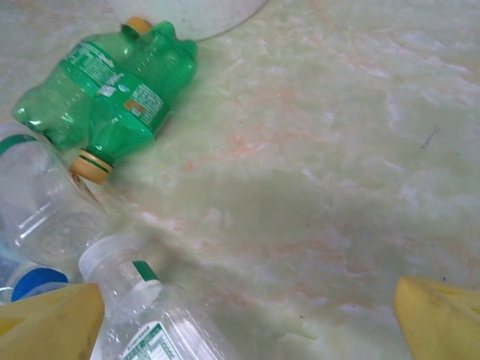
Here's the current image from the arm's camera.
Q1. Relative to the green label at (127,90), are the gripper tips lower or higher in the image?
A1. Lower

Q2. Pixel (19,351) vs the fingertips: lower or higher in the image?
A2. Lower

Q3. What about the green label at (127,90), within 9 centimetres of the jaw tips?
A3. No

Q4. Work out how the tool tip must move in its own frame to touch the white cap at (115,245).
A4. 9.1 centimetres left; 5.6 centimetres down; 9.9 centimetres forward

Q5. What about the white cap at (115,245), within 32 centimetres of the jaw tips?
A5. Yes

